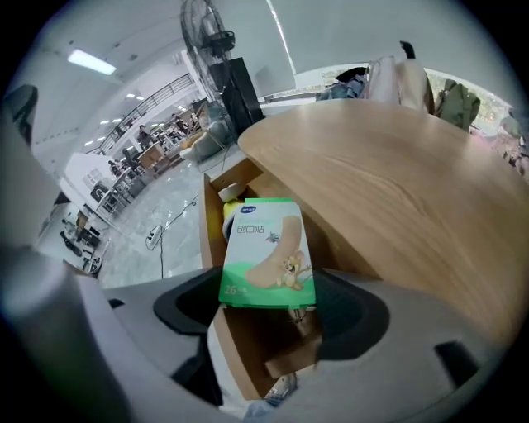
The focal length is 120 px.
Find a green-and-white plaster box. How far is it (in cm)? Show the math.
Location: (267, 251)
Opposite edges: (226, 254), (309, 254)
Apparent size = 309 - 226 = 83 px
Actual size ~ 6.7 cm
Distance from the camera = focal length * actual size / apparent size = 120 * 6.7 / 83 = 9.7 cm
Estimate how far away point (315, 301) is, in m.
0.067
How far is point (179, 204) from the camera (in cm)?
117.6
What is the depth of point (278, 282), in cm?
7.8
